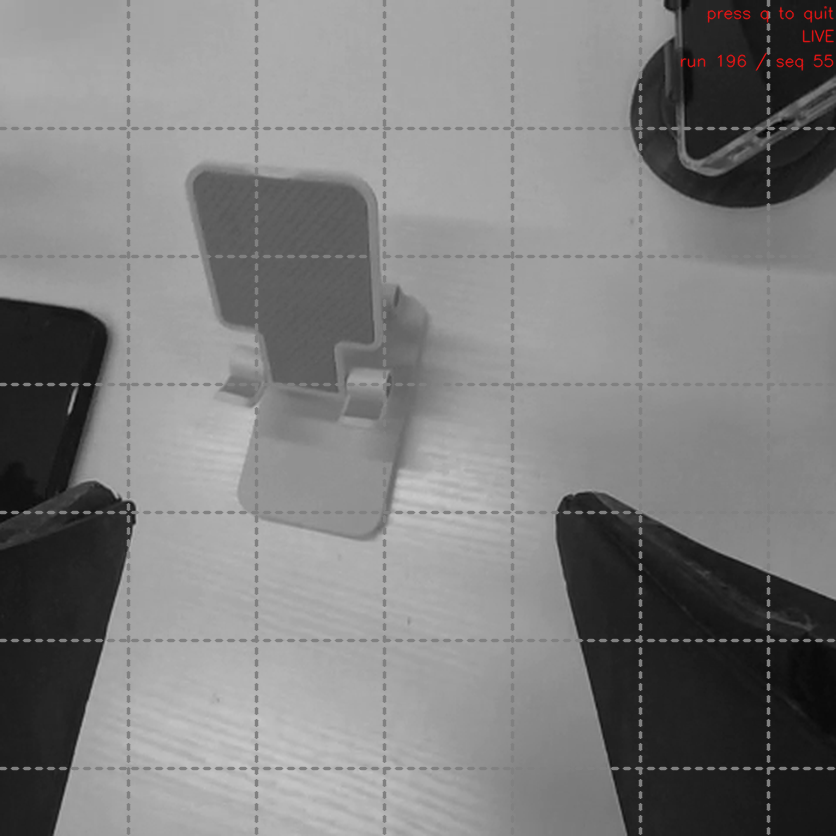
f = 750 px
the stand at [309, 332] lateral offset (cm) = left by 1.4
